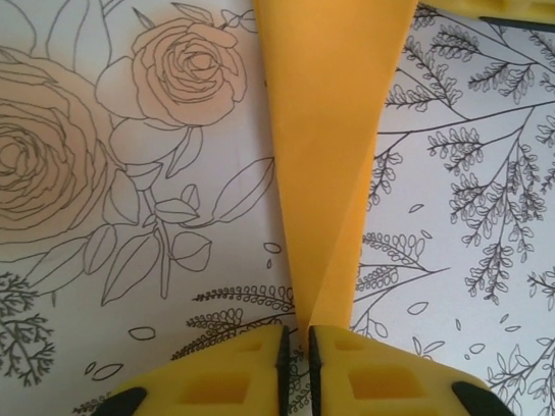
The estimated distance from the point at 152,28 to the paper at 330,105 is 0.045 metres.
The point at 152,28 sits 0.092 metres from the camera.
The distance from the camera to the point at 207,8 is 0.095 metres.
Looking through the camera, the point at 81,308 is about 0.086 metres away.
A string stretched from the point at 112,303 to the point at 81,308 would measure 0.006 metres.
